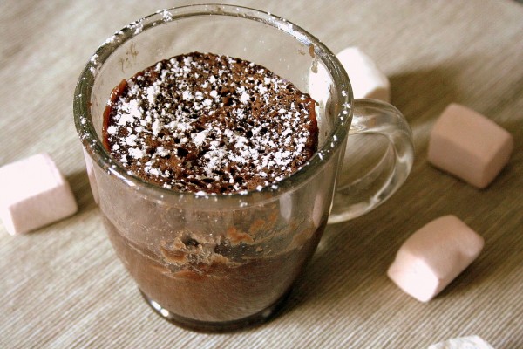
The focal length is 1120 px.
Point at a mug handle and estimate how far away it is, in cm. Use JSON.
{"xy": [384, 167], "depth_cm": 37.0}
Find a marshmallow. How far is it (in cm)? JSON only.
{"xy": [434, 256], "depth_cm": 36.5}
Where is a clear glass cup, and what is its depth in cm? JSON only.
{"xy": [235, 227], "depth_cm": 31.1}
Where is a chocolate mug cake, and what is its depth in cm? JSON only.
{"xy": [213, 160], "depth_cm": 32.4}
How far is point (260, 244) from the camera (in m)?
0.32
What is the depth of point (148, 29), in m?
0.35
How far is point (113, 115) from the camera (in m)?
0.34
